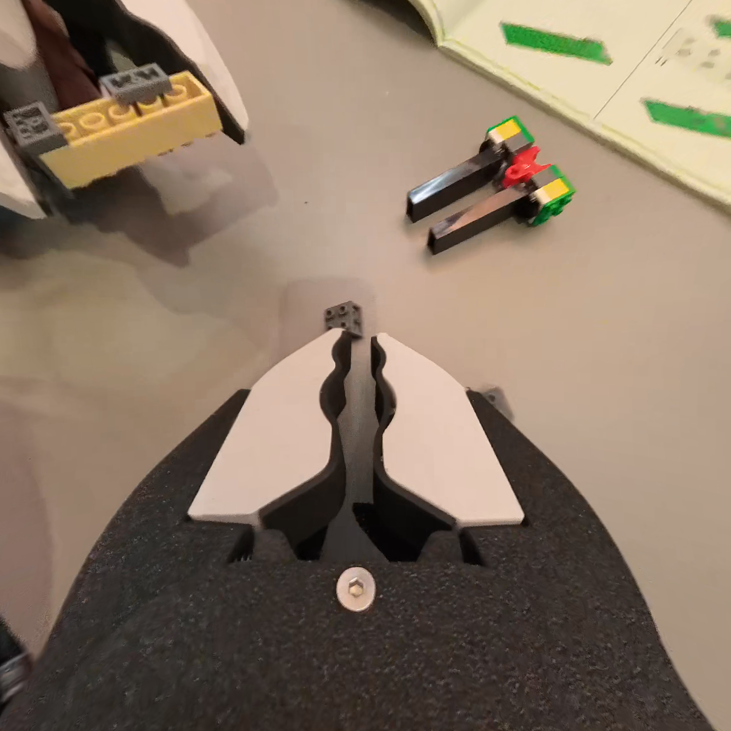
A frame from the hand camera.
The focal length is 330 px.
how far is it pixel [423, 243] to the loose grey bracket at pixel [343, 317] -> 5.9 centimetres
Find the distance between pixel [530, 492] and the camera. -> 6.9 centimetres
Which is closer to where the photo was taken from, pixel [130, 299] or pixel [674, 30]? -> Pixel [130, 299]
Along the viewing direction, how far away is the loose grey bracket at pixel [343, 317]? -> 16.3 centimetres
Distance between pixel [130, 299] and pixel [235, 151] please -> 10.2 centimetres
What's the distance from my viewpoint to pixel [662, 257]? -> 17.0 centimetres
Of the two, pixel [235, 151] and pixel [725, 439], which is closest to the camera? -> Pixel [725, 439]
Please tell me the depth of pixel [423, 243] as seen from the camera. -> 17.4 centimetres
